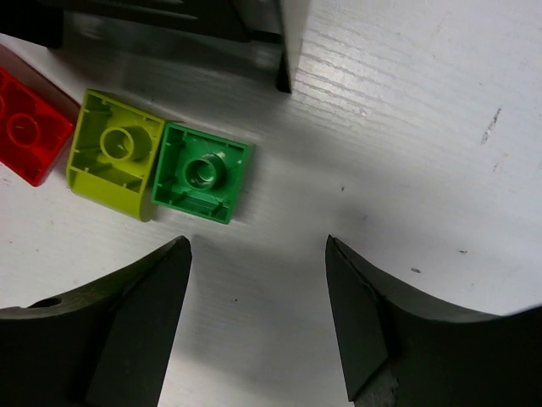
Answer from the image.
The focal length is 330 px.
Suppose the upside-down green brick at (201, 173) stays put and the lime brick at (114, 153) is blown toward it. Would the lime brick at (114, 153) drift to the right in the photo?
yes
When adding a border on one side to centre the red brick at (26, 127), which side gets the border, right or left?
left
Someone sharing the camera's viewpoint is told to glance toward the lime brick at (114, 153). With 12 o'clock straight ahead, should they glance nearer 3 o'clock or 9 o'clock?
9 o'clock
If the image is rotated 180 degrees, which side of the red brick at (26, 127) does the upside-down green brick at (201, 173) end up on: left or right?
left
